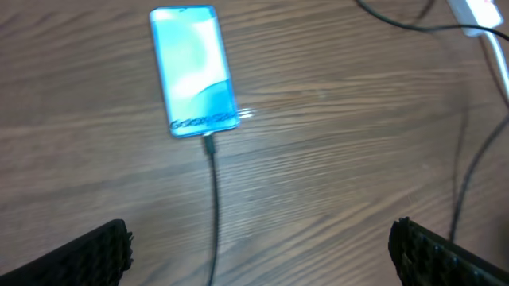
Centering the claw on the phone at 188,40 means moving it 3.0 inches to the left and 1.9 inches up.
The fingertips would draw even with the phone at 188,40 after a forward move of 9.8 inches.
